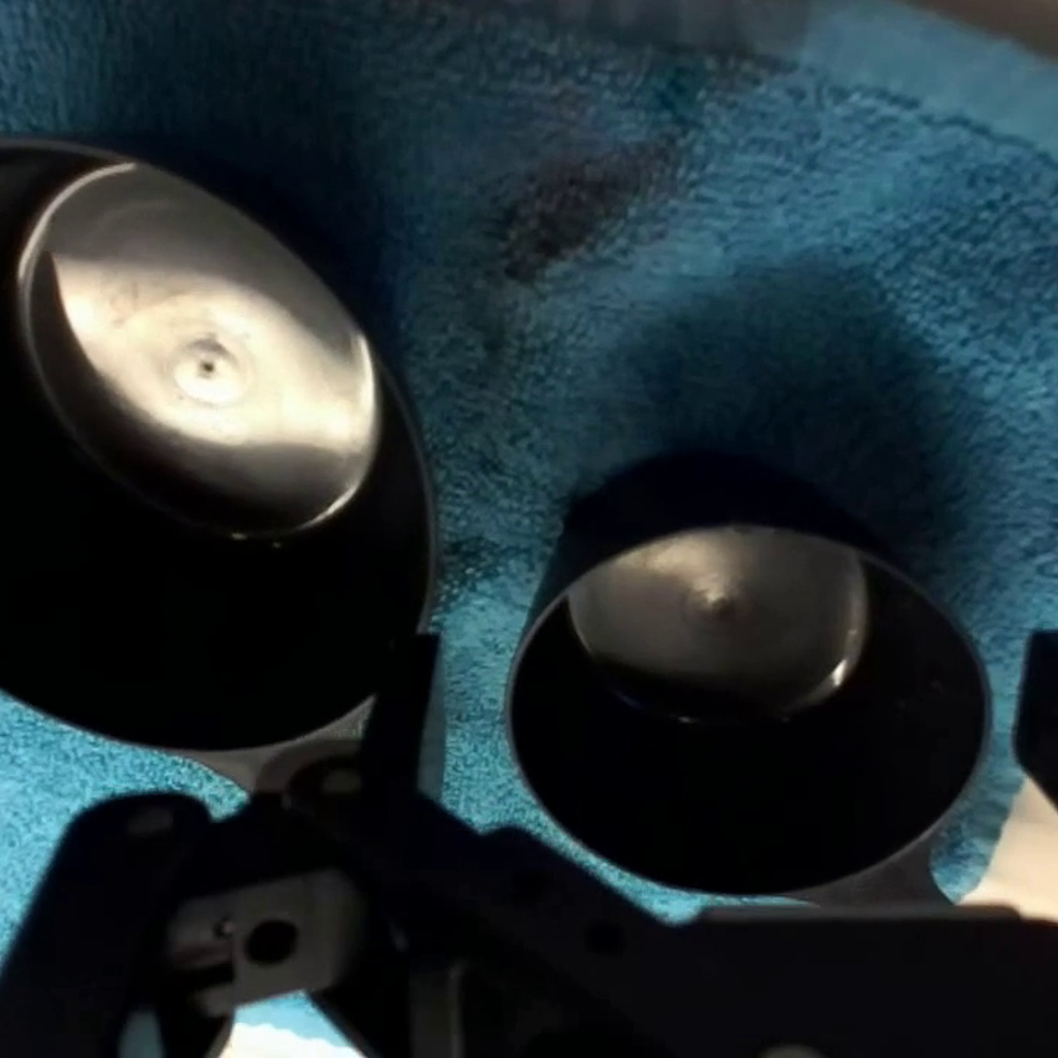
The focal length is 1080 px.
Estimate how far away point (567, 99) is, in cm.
16.4
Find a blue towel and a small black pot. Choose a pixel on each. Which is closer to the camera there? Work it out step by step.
Blue towel: pixel (861, 254), depth ~ 17.8 cm
Small black pot: pixel (744, 798), depth ~ 21.9 cm
Depths: 17.8 < 21.9
Closer to the camera: blue towel
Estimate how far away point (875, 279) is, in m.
0.180
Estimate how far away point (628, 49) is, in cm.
16.1
